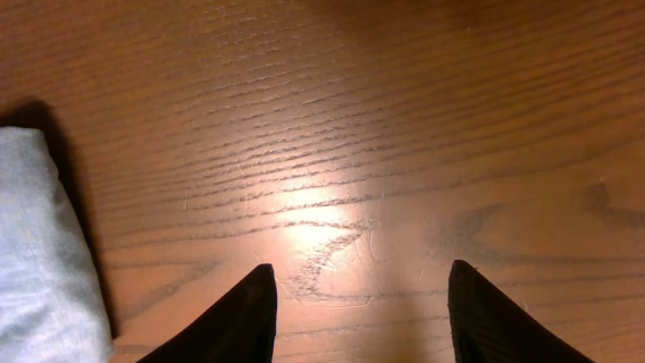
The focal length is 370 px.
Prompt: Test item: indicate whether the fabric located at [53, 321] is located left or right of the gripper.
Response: Left, that's it.

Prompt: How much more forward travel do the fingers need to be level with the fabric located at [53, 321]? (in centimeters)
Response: About 9.1 cm.

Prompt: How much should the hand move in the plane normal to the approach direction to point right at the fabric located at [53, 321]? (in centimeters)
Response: Shift 19.1 cm to the left and 11.6 cm down.

